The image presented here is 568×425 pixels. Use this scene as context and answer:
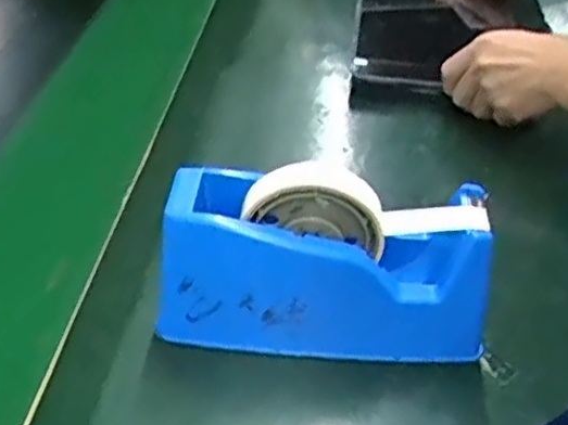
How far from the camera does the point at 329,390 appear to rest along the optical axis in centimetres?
45.4

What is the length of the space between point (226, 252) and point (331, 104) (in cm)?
35.8

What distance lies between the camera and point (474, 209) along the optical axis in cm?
44.8

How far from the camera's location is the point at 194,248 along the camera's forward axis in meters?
0.449

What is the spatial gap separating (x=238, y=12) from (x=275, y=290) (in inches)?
25.88

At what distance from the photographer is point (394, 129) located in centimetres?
68.9

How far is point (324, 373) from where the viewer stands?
46.5cm

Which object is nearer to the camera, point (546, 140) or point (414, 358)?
point (414, 358)

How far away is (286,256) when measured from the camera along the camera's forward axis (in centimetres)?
43.2

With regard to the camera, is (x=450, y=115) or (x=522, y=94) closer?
(x=522, y=94)

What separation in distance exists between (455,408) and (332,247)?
0.125 meters

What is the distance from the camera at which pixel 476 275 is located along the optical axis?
0.443 metres

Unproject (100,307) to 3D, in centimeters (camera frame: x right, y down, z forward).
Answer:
(-12.0, 6.2, 49.3)

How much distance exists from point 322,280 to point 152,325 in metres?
0.119

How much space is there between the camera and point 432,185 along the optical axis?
2.413 ft

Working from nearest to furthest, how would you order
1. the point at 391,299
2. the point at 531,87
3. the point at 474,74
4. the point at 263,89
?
1. the point at 391,299
2. the point at 531,87
3. the point at 474,74
4. the point at 263,89

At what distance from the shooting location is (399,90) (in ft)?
2.178

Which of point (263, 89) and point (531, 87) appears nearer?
point (531, 87)

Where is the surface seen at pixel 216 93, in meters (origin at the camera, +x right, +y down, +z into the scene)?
(-0.071, -0.125, 0.799)

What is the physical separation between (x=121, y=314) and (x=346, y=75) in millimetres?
380

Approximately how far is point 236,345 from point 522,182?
368 mm

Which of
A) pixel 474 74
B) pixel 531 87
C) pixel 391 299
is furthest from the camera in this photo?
pixel 474 74

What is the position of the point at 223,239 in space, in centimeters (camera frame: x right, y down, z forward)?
(-3.5, 1.5, 44.0)
